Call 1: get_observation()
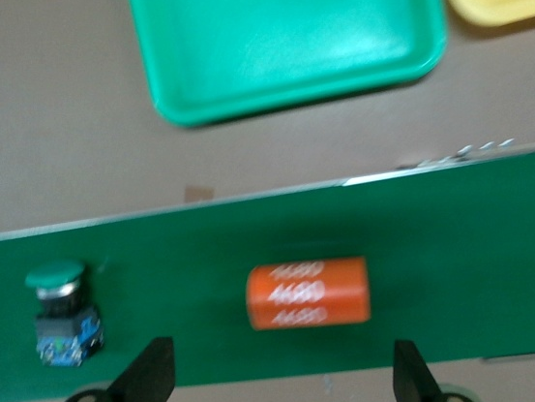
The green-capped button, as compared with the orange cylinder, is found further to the left in the image.
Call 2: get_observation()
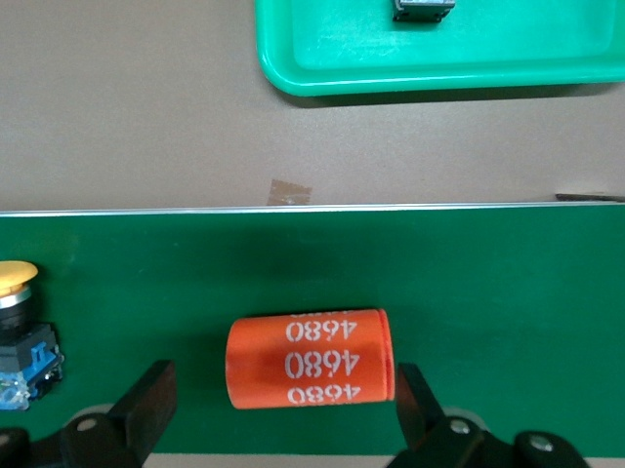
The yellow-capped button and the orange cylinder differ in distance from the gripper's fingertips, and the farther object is the yellow-capped button.
